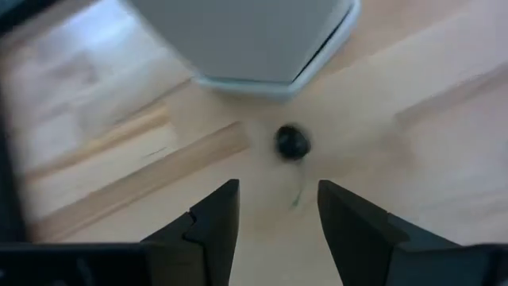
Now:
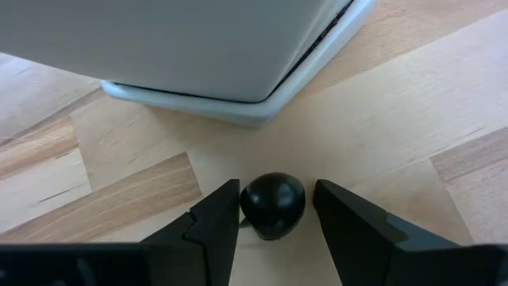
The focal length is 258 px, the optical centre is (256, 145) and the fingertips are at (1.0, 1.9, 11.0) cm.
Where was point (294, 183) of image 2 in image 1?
[304, 133]
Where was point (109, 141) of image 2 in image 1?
[189, 117]
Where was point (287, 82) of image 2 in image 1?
[304, 72]
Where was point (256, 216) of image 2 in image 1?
[283, 149]
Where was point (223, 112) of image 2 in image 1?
[264, 92]
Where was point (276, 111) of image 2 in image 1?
[297, 89]
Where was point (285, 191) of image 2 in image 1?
[299, 138]
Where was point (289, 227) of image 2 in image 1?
[302, 155]
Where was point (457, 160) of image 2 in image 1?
[412, 115]
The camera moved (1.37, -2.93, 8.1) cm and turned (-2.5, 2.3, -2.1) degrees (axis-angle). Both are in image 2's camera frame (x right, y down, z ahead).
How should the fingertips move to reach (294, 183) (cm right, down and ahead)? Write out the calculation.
Match in image 1: (304, 133)
Lens distortion: small
Corrected for the turn = (304, 133) rotated by (2.5, -2.3, 2.1) degrees = (294, 123)
Disparity in y = 123 - 183 = -60 px
Pixels from centre = 123 - 145 = -22 px
Depth = (focal length * move down - pixels from centre * move ahead) / disparity = (258 * (-2.93) - (-22) * 8.1) / (-60) = (-755.94 - (-178.2)) / (-60) = -577.74 / (-60) = 9.6 cm
Right of the camera = (x - centre x) * depth / focal length = (294 - 256) * 9.6 / 258 = 1.4 cm
Down from the camera = (y - centre y) * depth / focal length = (183 - 145) * 9.6 / 258 = 1.4 cm
From the fingertips = (right, down, depth) - fingertips = (1.4, 1.4, 9.6) - (1.0, 1.9, 11.0) = (0.4, -0.5, -1.4) cm
Is that point where the fingertips would close? yes
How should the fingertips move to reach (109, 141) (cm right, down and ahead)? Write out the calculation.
Match in image 1: (189, 117)
Lens distortion: small
Corrected for the turn = (189, 117) rotated by (2.5, -2.3, 2.1) degrees = (179, 102)
Disparity in x = 179 - 109 = 70 px
Pixels from centre = 179 - 256 = -77 px
Depth = (focal length * move right - pixels from centre * move ahead) / disparity = (258 * 1.37 - (-77) * 8.1) / 70 = (353.46 - (-623.7)) / 70 = 977.16 / 70 = 14.0 cm
Right of the camera = (x - centre x) * depth / focal length = (109 - 256) * 14.0 / 258 = -8.0 cm
Down from the camera = (y - centre y) * depth / focal length = (141 - 145) * 14.0 / 258 = -0.2 cm
From the fingertips = (right, down, depth) - fingertips = (-8.0, -0.2, 14.0) - (1.0, 1.9, 11.0) = (-9.0, -2.1, 3.0) cm
Is that point where the fingertips would close? no
